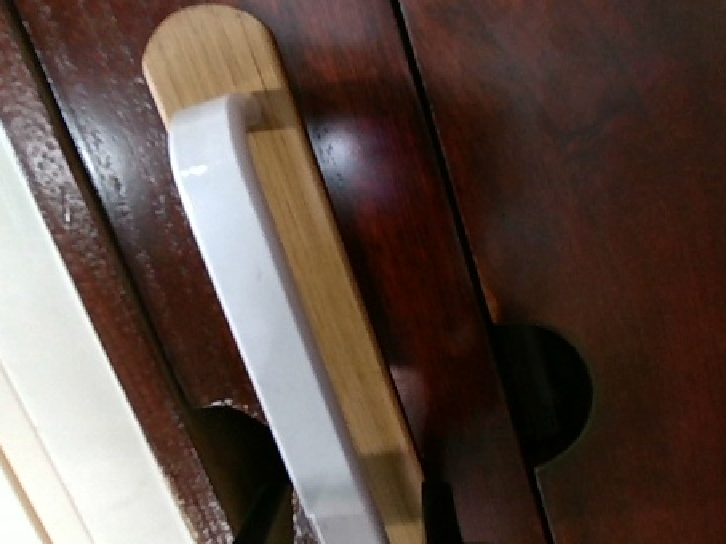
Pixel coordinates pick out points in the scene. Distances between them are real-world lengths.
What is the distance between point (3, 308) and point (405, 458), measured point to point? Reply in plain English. Roughly 10.9 cm.
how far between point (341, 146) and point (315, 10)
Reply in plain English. 2.9 cm or so.
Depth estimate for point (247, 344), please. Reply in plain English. I'd say 12.3 cm.
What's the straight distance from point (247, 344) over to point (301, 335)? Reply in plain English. 1.1 cm or so.
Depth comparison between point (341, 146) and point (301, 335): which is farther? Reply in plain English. That would be point (341, 146).
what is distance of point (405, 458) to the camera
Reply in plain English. Approximately 15.6 cm.
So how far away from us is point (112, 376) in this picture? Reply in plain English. 16.4 cm from the camera.
